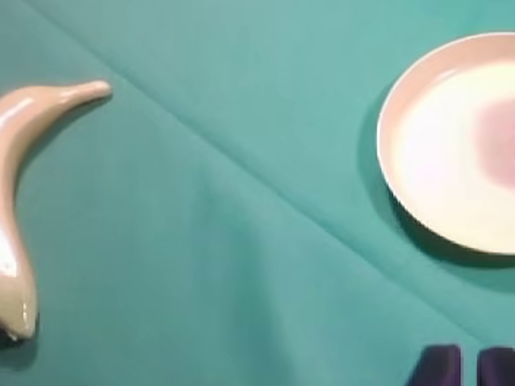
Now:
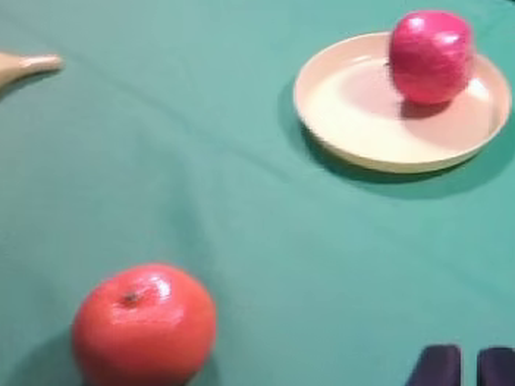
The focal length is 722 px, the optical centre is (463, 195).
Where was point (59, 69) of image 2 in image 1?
[108, 96]
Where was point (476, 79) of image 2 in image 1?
out of view
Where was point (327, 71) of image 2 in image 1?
[418, 92]
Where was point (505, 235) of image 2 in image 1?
out of view
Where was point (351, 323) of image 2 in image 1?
out of view
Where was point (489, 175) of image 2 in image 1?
out of view
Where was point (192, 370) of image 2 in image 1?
out of view
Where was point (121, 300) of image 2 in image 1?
out of view
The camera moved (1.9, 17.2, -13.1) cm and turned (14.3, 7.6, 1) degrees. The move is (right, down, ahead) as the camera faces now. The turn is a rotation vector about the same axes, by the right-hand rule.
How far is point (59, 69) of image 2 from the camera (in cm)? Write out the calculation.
Match in image 1: (108, 96)
Lens distortion: small
Without the rotation = (108, 96) rotated by (-14.3, -7.6, -1) degrees = (-20, 284)
Shift in y = 284 − 69 = 215 px
Pixels from centre = 284 − 195 = 89 px
Depth = (focal length × move down − pixels from centre × move ahead) / shift = (722 × 17.2 − 89 × (-13.1)) / 215 = (12418.4 − (-1165.9)) / 215 = 13584.3 / 215 = 63.2 cm
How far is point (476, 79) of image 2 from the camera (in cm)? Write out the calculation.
Match in image 1: out of view, so can't triangulate
Depth by eye ≈ 67.2 cm
